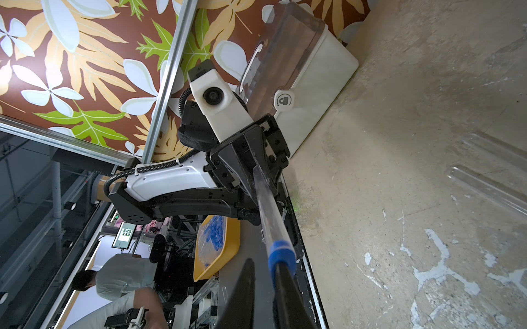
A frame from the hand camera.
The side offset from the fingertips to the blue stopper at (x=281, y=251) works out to 1 cm to the right.
